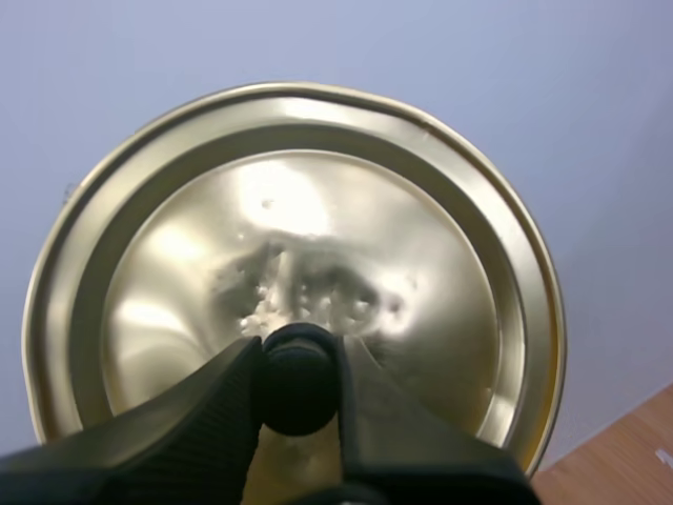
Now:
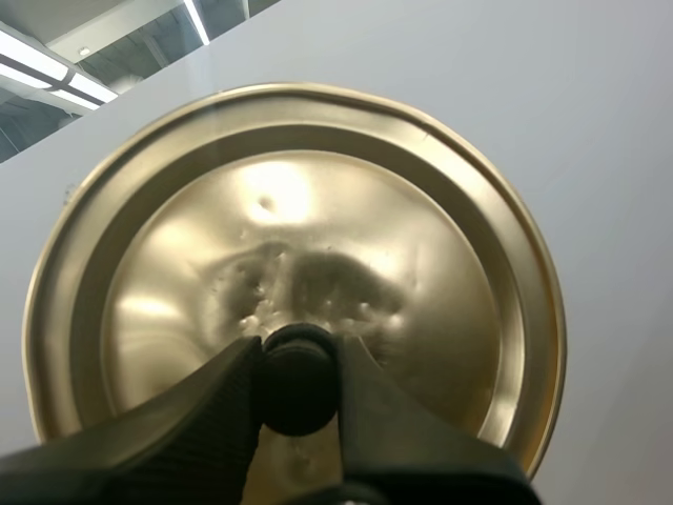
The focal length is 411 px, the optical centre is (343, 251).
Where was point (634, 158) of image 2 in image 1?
[598, 68]
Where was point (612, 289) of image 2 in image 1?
[561, 209]
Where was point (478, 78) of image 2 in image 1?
out of view
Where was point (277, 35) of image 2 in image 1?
out of view
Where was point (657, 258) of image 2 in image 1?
[607, 178]
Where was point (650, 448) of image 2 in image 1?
[577, 361]
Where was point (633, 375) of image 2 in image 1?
[571, 294]
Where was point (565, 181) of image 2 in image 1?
[525, 90]
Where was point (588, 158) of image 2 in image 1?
[551, 65]
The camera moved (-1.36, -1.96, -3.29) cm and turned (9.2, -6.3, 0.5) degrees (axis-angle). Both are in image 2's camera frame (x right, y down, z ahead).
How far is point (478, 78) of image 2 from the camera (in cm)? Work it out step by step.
Same point in image 1: out of view, so can't triangulate
Depth by eye ≈ 39.3 cm
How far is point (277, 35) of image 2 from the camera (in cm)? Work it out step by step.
Same point in image 1: out of view, so can't triangulate
Depth by eye ≈ 38.6 cm
